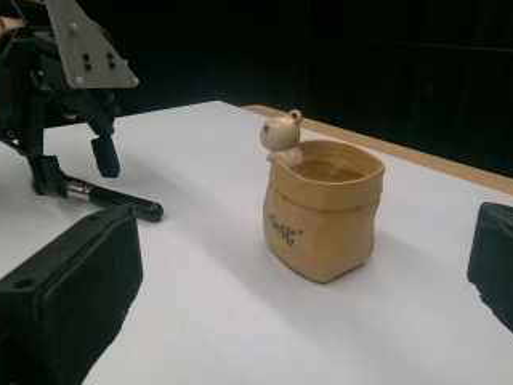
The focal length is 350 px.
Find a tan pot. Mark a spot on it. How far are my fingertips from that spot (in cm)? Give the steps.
Where the fingertips would meet: pixel (299, 212), depth ≈ 11.2 cm
Tan pot: pixel (323, 196), depth ≈ 20.6 cm
Ahead = object depth − fingertip depth = 20.6 − 11.2 = 9.4 cm
Right of the fingertips ≈ 2.1 cm
Down from the fingertips ≈ -0.4 cm
Straight-line distance = √(ahead² + right² + down²) = √(9.4² + 2.1² + (-0.4)²) = 9.6 cm
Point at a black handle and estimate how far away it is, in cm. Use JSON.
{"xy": [103, 196], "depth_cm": 32.2}
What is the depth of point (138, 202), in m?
0.308
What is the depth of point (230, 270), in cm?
25.3
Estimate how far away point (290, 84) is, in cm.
158.6
